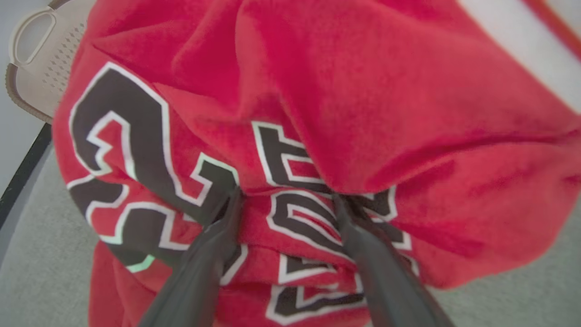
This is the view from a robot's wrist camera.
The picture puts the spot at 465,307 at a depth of 0.100m.
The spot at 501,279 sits 0.102m from the camera.
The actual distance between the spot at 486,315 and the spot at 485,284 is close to 0.014m.
